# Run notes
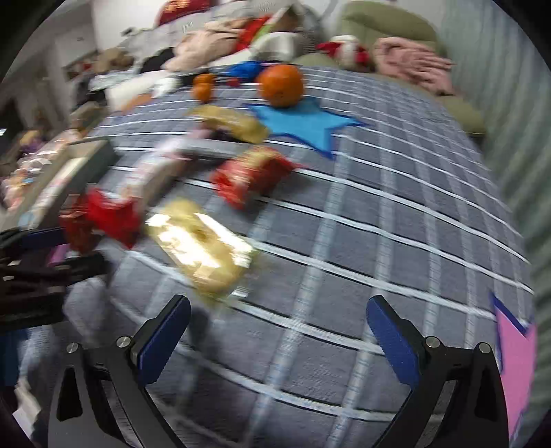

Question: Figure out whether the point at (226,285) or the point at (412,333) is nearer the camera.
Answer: The point at (412,333).

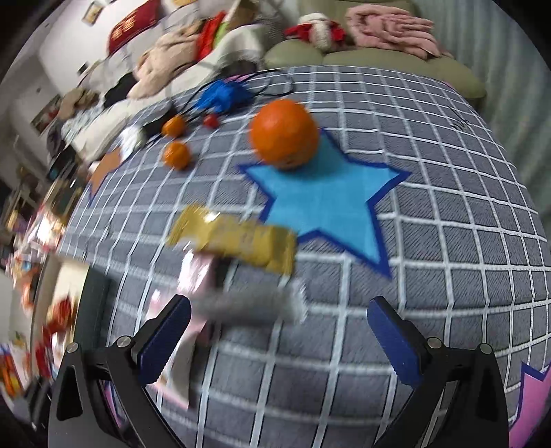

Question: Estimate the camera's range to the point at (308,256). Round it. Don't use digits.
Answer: Fifteen centimetres.

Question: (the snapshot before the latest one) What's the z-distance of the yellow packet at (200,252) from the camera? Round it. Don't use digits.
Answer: Eleven centimetres.

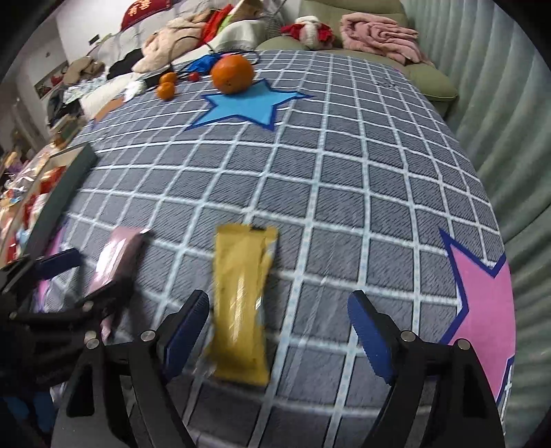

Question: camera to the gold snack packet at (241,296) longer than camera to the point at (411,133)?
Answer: No.

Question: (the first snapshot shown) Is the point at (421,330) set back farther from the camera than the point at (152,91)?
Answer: No.

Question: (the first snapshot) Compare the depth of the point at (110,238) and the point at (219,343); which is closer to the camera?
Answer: The point at (219,343).

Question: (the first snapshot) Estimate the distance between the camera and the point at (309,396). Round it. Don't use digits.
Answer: Eight centimetres.

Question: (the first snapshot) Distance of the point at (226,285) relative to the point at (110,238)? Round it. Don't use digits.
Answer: Twelve centimetres.

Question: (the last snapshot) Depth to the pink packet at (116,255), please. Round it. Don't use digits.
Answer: Thirteen centimetres.

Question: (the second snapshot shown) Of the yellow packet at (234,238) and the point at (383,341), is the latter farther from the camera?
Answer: No.

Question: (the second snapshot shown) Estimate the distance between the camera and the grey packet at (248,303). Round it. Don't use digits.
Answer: Thirteen centimetres.

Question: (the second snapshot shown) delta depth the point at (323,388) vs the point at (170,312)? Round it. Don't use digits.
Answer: Two centimetres.

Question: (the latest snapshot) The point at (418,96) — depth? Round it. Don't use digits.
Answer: Twenty-seven centimetres.

